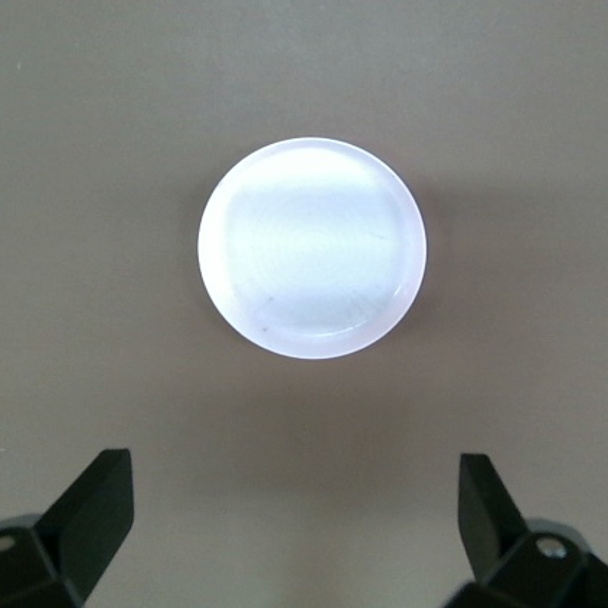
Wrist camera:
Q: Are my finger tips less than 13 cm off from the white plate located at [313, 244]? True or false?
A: False
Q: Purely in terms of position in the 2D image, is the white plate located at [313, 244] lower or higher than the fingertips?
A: Higher
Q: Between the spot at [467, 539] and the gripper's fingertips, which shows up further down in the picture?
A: The spot at [467, 539]
